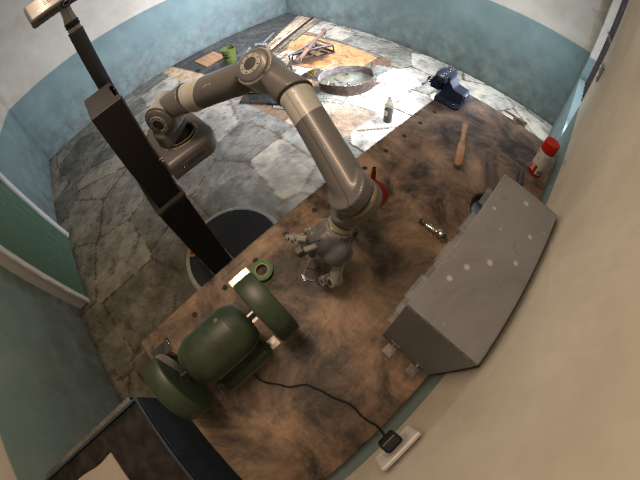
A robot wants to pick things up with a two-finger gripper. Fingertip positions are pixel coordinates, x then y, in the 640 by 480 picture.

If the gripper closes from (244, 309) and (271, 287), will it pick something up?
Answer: Yes

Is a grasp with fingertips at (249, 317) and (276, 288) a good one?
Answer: Yes

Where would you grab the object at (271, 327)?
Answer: [[250, 316], [277, 292]]

